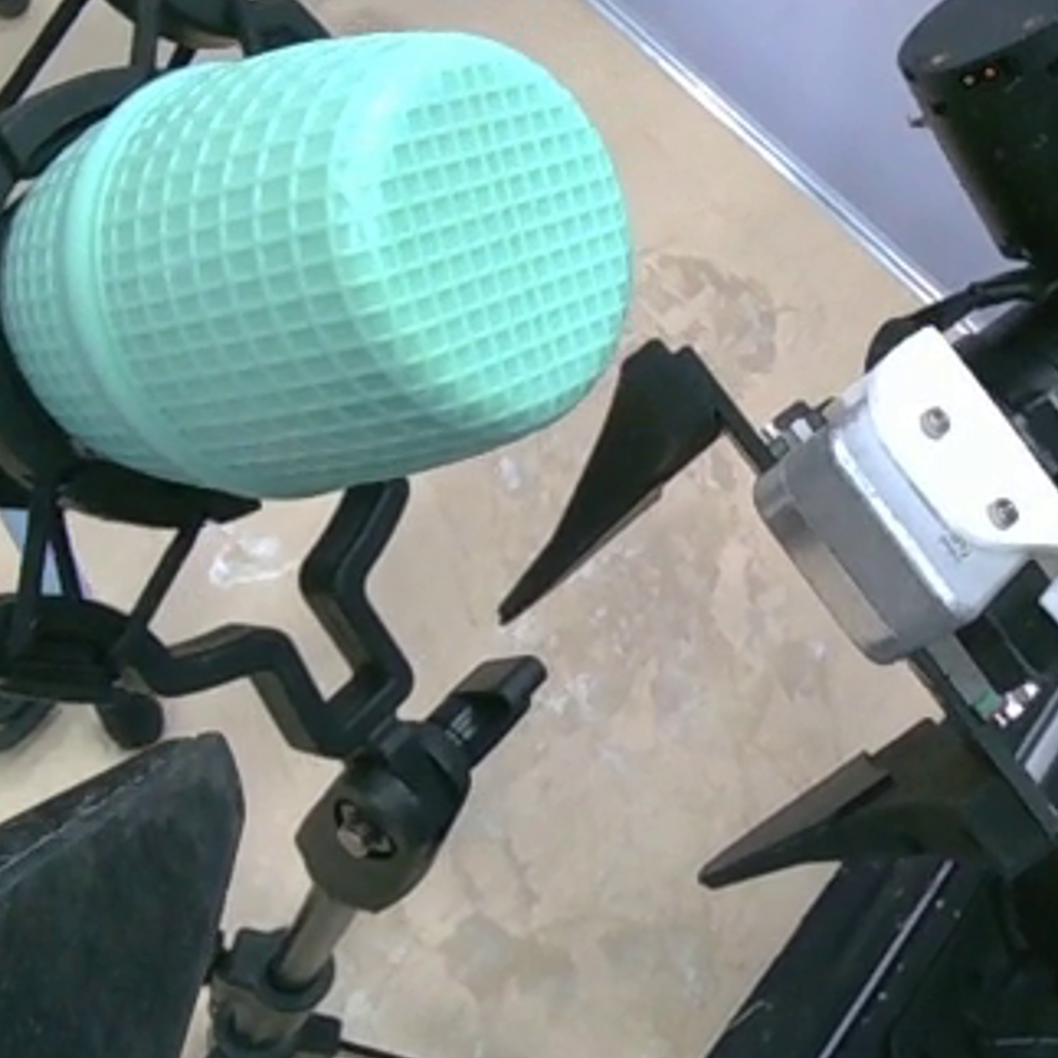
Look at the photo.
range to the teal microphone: 11.7 cm
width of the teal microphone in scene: 4.0 cm
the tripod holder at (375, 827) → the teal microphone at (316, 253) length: 11.3 cm
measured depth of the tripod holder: 20.7 cm
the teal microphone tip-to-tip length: 6.6 cm
